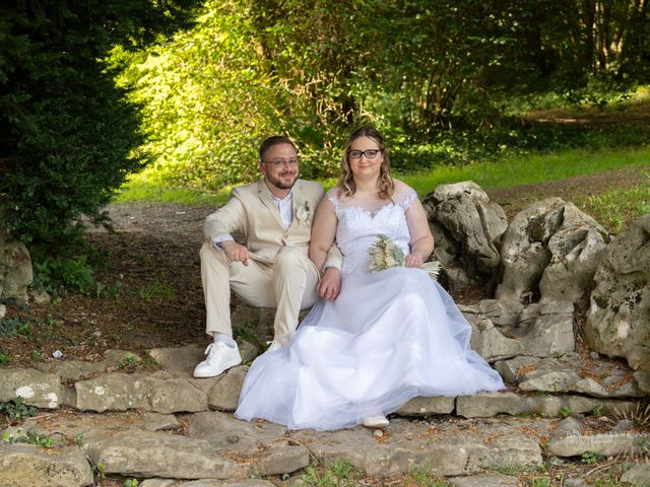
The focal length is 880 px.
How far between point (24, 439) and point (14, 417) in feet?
1.05

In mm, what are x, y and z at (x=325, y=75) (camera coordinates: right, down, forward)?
(9, -2858, 15008)

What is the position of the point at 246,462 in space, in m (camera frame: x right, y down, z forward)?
(-0.42, 1.18, 4.75)

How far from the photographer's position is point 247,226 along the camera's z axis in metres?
6.00

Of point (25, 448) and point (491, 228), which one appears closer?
point (25, 448)

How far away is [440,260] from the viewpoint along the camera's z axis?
23.3 ft

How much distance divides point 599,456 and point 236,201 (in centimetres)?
278

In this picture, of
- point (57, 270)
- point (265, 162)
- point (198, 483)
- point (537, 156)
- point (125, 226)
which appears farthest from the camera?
point (537, 156)

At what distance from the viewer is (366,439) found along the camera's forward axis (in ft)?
16.2

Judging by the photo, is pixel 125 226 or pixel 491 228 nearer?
pixel 491 228

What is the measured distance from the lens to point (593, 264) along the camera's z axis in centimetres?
616

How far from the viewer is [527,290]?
6520 millimetres

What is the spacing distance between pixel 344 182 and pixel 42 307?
8.17 ft

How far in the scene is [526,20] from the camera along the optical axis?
1541 cm

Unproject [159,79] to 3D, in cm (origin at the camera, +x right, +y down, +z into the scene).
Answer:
(-306, -304, 1636)

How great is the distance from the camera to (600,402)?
536 centimetres

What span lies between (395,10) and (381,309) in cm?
1009

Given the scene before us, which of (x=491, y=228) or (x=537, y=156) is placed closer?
(x=491, y=228)

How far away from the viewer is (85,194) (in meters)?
6.41

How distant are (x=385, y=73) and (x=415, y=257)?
9.47 metres

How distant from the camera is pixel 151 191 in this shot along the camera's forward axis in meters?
14.6

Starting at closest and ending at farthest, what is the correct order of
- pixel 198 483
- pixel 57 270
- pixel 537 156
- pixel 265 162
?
pixel 198 483 < pixel 265 162 < pixel 57 270 < pixel 537 156

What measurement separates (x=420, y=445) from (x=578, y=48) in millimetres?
15297
